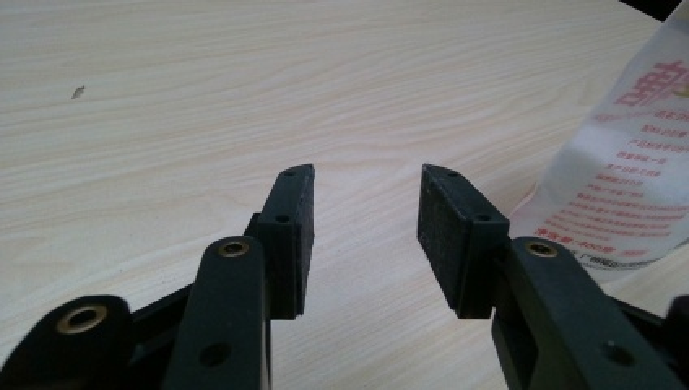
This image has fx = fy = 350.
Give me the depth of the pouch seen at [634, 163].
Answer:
I'd estimate 12.8 centimetres.
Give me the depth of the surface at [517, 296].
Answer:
I'd estimate 6.9 centimetres.
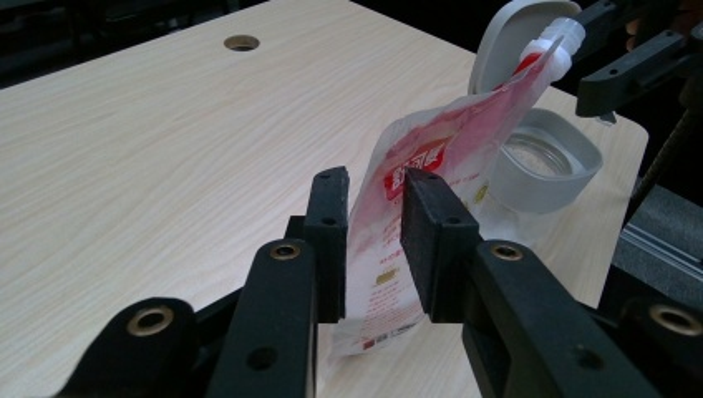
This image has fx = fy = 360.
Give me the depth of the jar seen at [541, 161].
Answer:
I'd estimate 28.5 centimetres.
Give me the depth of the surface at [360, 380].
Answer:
I'd estimate 23.8 centimetres.
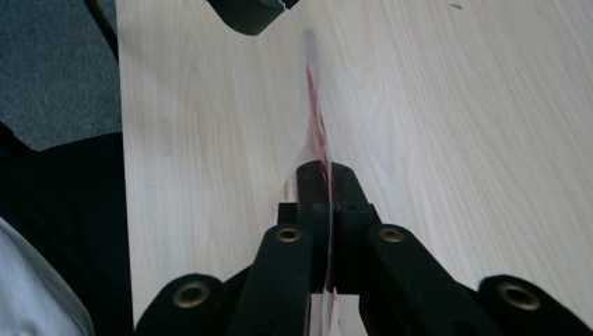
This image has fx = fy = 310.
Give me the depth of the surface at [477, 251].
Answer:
I'd estimate 27.5 centimetres.
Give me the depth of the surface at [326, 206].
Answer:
I'd estimate 8.2 centimetres.
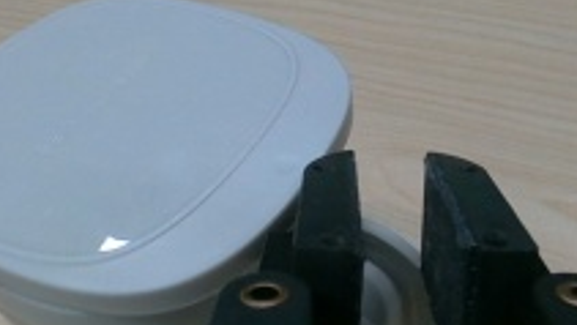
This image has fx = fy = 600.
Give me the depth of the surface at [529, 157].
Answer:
I'd estimate 24.4 centimetres.
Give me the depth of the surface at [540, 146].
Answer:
I'd estimate 24.8 centimetres.
